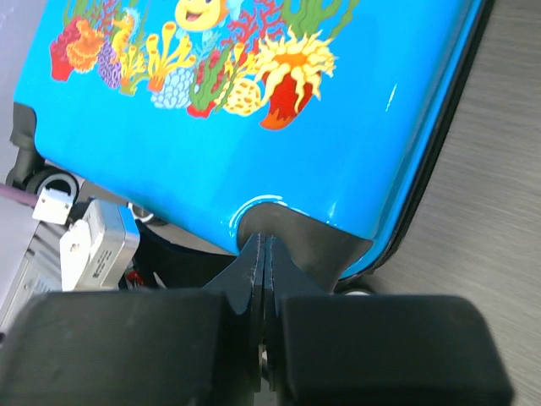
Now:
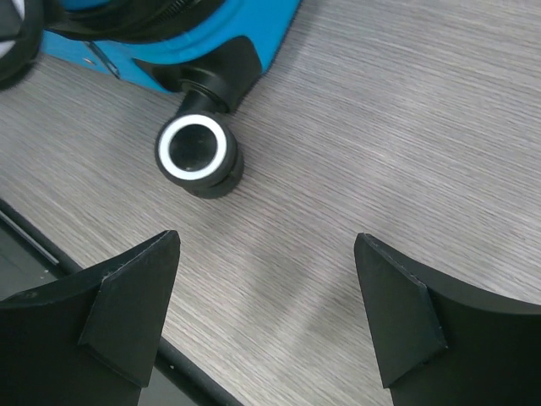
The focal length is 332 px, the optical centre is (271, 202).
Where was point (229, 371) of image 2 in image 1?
out of view
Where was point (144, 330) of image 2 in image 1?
on the gripper
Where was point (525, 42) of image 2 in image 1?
out of view
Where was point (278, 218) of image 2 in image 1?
hidden
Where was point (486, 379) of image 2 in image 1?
on the gripper
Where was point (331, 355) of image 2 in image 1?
out of view
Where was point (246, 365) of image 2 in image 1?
out of view
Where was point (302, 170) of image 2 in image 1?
hidden
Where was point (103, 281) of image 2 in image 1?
on the gripper
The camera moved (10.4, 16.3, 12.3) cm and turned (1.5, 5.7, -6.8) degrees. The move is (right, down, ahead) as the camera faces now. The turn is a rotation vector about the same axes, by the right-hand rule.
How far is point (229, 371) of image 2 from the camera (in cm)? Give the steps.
Same point in image 1: out of view, so can't triangulate
Estimated depth ≈ 23.2 cm
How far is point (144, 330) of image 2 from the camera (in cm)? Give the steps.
Same point in image 1: it moves with the camera, so can't triangulate
Estimated depth ≈ 11.2 cm
